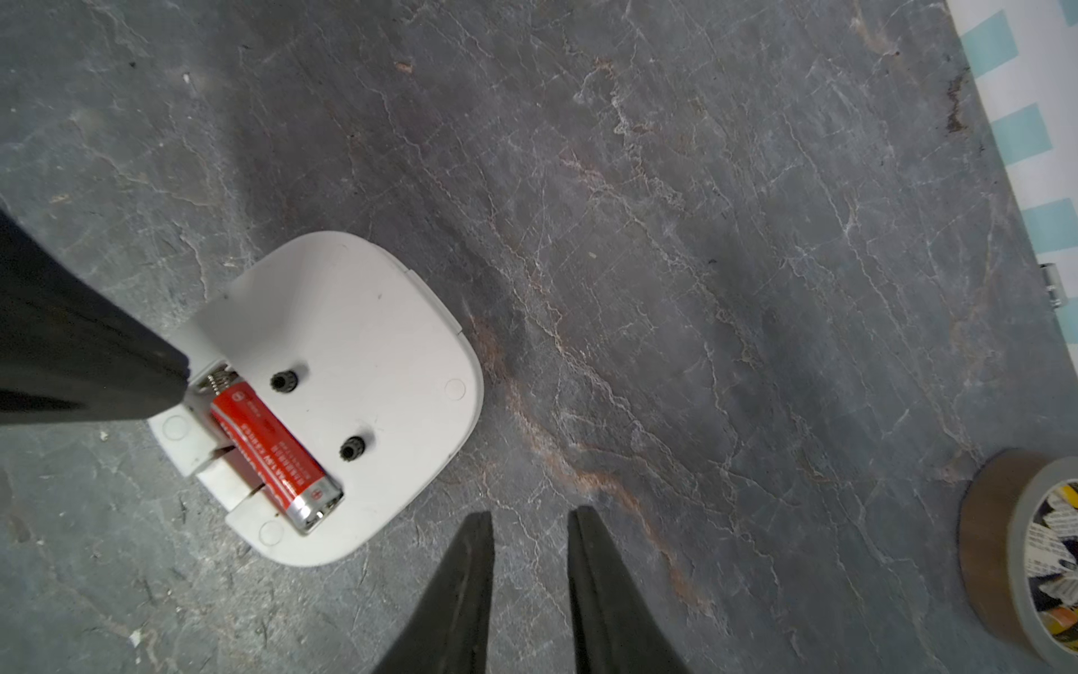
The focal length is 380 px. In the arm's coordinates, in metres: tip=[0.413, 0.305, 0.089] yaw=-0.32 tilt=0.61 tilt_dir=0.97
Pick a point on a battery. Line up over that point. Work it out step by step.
Battery: pixel (305, 492)
Where the gripper would land: (500, 469)
Error right in the image ~ -0.067 m
Error up in the image ~ 0.003 m
Image right, in the arm's axes = (cos(yaw), sin(yaw)) = (cos(-0.32), sin(-0.32)) = (0.949, -0.315)
Image up, in the arm's axes = (-sin(yaw), cos(yaw)) = (0.315, 0.949)
Move = error right * image right + error up * image up = -0.067 * (0.949, -0.315) + 0.003 * (0.315, 0.949) = (-0.063, 0.024) m
New position = tip + move = (0.413, 0.305) + (-0.063, 0.024) = (0.350, 0.329) m
Distance to move = sqrt((-0.063)**2 + 0.024**2) = 0.067 m
Lined up before moving (within 0.02 m)? 0.067 >= 0.02, so no
